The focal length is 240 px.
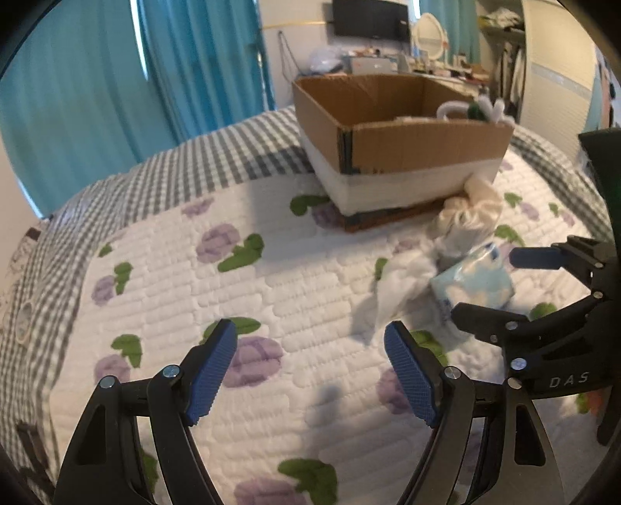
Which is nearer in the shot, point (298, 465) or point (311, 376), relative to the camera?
point (298, 465)

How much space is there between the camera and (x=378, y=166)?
167 mm

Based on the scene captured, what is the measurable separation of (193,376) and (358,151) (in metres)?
0.163

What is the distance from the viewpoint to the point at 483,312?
0.342 ft

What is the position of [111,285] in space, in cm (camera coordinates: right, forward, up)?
(-22.4, 20.5, -2.8)

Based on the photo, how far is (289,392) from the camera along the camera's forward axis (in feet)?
0.463

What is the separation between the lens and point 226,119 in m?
1.685

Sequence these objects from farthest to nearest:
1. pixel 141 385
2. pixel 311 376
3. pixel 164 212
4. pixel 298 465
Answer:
pixel 164 212, pixel 311 376, pixel 298 465, pixel 141 385

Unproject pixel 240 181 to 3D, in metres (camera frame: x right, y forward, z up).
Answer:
(-0.086, 0.283, 0.101)

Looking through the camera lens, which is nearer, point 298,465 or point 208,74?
point 298,465

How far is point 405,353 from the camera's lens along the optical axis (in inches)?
3.56

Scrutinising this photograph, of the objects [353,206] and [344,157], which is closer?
[344,157]

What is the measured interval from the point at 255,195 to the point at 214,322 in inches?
5.87

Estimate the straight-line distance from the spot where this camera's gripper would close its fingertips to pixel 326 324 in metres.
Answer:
0.045

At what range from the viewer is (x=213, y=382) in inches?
3.29

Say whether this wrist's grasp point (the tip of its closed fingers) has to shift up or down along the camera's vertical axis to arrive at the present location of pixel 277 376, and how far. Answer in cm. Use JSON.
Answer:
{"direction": "down", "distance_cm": 4.3}

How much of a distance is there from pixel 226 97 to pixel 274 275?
2.017 m

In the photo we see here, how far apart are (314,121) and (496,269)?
0.670ft

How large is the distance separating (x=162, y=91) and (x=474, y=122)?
6.926 ft

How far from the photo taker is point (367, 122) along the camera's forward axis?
0.312 m

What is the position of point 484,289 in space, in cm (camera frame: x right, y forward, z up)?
(13.7, 14.8, -2.2)

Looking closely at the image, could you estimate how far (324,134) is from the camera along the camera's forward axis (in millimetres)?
177

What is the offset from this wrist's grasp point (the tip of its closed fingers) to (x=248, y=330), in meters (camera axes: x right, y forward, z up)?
(-0.044, 0.040, -0.017)

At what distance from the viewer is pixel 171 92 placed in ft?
4.345

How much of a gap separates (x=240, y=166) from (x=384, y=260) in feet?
0.754

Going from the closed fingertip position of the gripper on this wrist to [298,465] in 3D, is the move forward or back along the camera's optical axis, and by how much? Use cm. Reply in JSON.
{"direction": "back", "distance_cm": 2.3}

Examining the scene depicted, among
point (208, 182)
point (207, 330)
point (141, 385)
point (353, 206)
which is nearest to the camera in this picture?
point (141, 385)
